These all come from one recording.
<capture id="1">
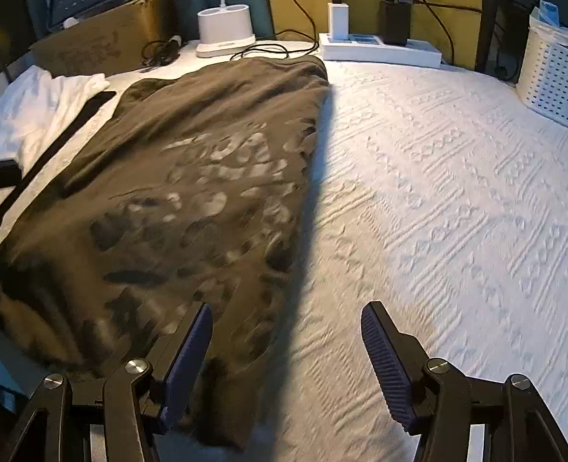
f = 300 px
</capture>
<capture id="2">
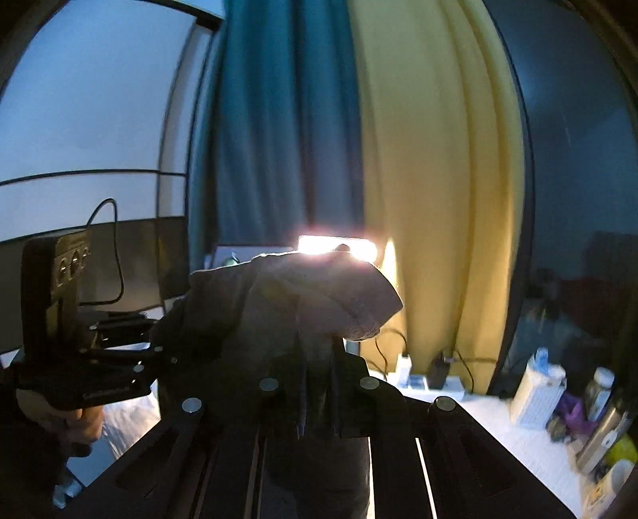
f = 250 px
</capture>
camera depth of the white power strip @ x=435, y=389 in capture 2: 0.468 metres
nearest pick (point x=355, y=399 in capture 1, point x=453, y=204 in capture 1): point x=355, y=399 in capture 1
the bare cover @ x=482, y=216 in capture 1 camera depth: 0.185 metres
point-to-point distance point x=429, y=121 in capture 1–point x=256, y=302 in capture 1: 0.254 metres
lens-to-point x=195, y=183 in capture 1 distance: 0.198 metres
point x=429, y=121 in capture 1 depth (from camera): 0.266 metres
